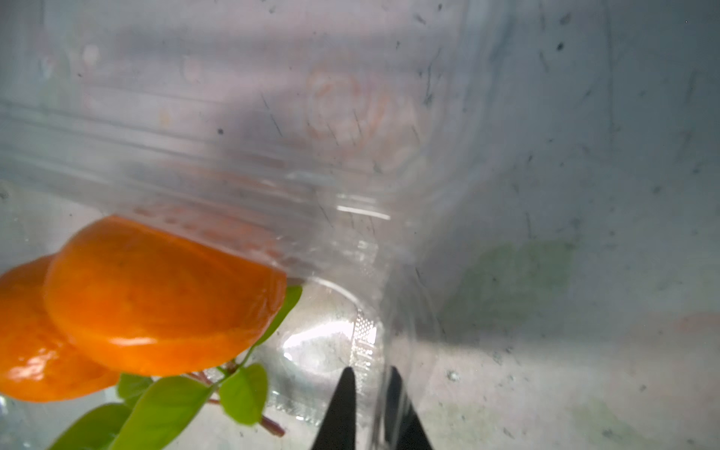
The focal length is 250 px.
I'd like the distance from the camera to the oranges at 155,296. In centimetres, please. Roughly is fine. Reply in plain English.
The oranges at 155,296 has a depth from the camera of 7 centimetres.

